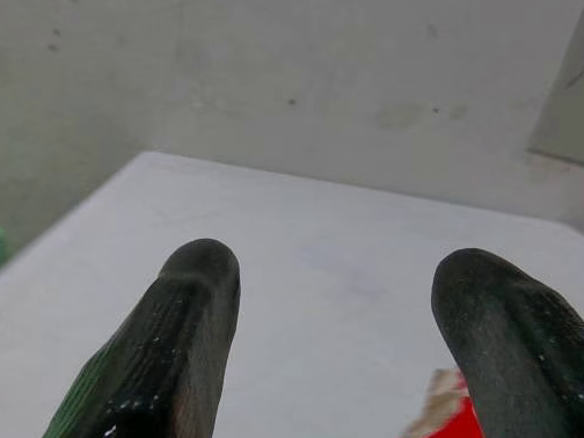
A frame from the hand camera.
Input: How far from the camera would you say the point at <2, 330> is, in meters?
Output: 0.291 meters
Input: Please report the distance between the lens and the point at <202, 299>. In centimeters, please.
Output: 7.3 centimeters
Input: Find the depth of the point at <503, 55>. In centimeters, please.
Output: 84.0 centimeters
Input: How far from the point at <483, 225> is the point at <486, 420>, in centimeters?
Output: 78.6 centimeters
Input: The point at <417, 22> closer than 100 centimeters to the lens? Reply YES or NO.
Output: YES
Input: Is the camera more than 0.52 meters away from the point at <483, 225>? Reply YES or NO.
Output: YES
